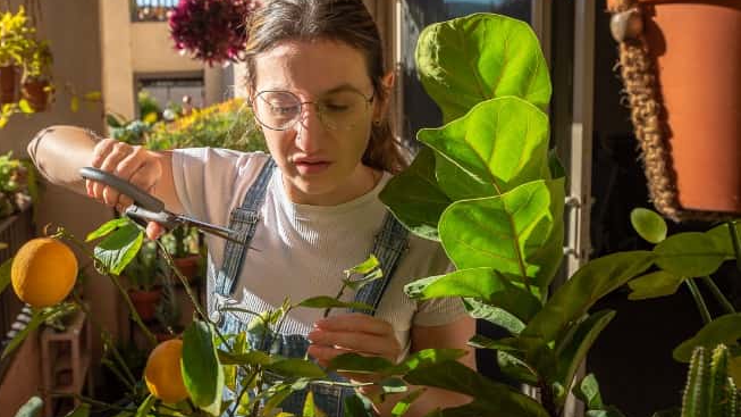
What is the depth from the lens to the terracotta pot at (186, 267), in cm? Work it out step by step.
Opposite edges: (174, 263), (199, 263)
True size parallel to the image plane ≈ 12.7 cm
Apparent size = 199 - 174 = 25 px
Focal length ≈ 820 px
Depth = focal length * true size / apparent size = 820 * 12.7 / 25 = 416.6 cm
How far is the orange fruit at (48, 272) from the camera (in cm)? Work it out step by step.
Opposite edges: (43, 237), (43, 307)
True size parallel to the image plane ≈ 3.8 cm
Apparent size = 307 - 237 = 70 px
Depth = focal length * true size / apparent size = 820 * 3.8 / 70 = 44.5 cm
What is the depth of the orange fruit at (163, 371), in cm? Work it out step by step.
Opposite edges: (165, 340), (173, 404)
True size parallel to the image plane ≈ 3.1 cm
Apparent size = sqrt((173 - 165)^2 + (404 - 340)^2) = 64 px
Depth = focal length * true size / apparent size = 820 * 3.1 / 64 = 39.7 cm
